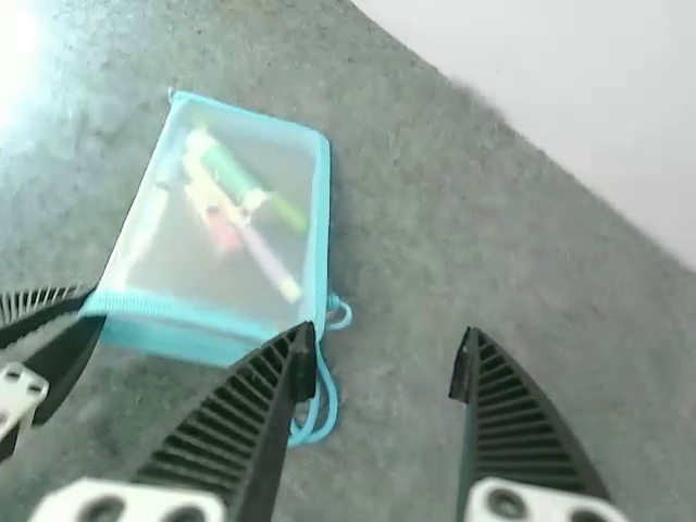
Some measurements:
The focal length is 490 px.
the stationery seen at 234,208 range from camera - 34 centimeters
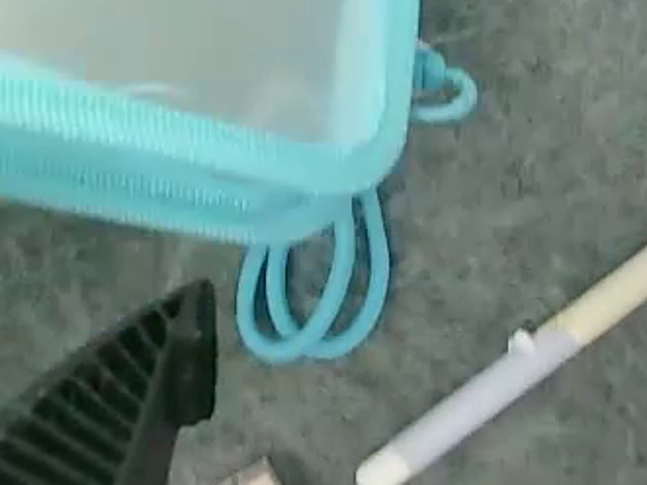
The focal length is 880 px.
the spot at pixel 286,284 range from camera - 27 centimeters
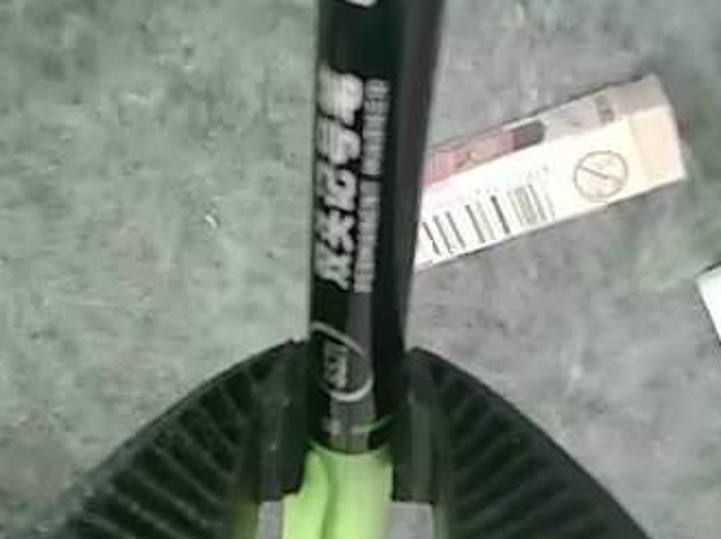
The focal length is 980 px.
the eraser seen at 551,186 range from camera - 18 centimeters
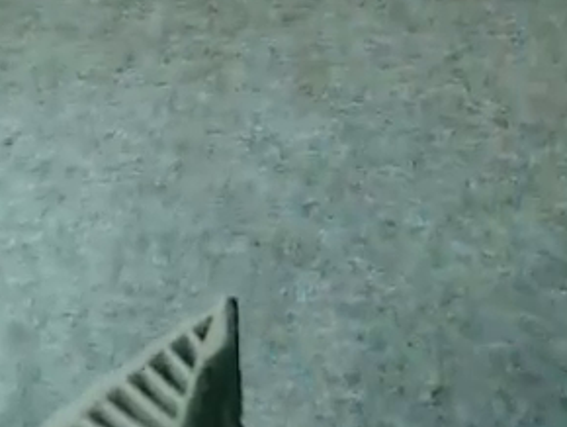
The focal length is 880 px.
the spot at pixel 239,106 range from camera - 36 centimeters
